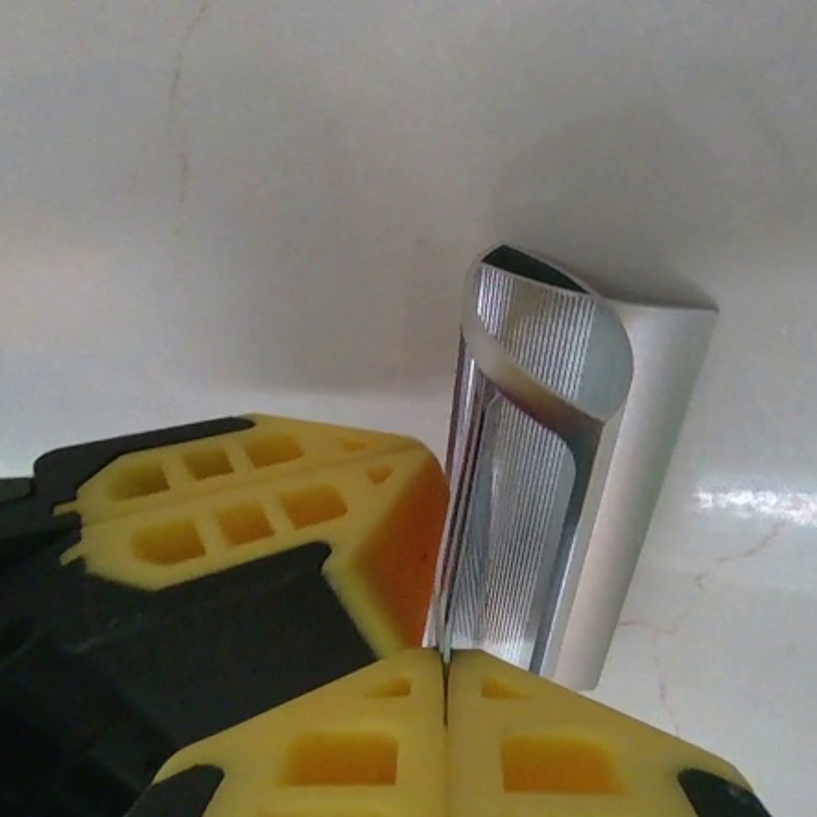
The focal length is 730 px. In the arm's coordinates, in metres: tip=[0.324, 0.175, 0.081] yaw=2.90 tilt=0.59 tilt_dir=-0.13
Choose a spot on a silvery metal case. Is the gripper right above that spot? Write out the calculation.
Silvery metal case: pixel (550, 498)
Spot straight below the gripper: (614, 486)
Offset right in the picture ≈ -0.008 m
Offset up in the picture ≈ 0.000 m
Picture right, in the arm's axes = (cos(yaw), sin(yaw)) = (cos(2.90), sin(2.90)) = (-0.971, 0.239)
Picture up, in the arm's axes = (-sin(yaw), cos(yaw)) = (-0.239, -0.971)
Move = offset right · picture right + offset up · picture up = -0.008 · (-0.971, 0.239) + 0.000 · (-0.239, -0.971) = (0.008, -0.002) m
Target = tip + move = (0.324, 0.175) + (0.008, -0.002) = (0.332, 0.173) m
Length of the move = √(0.008² + (-0.002)²) = 0.008 m
Lined up (within 0.02 m)? 0.008 < 0.02, so yes
